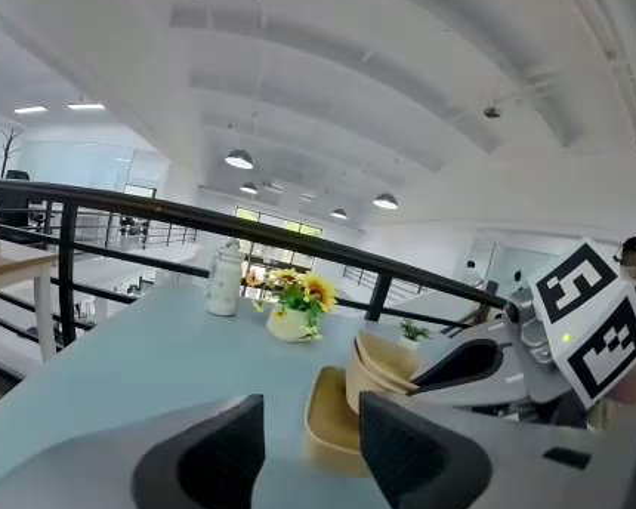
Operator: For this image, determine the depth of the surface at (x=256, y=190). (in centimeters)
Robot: 599
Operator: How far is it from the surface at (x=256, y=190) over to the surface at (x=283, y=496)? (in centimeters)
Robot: 640
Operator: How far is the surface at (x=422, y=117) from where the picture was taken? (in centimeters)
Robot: 350
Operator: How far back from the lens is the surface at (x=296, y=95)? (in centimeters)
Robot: 360
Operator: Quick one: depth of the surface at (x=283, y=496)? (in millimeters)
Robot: 134
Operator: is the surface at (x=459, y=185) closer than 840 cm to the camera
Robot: Yes.
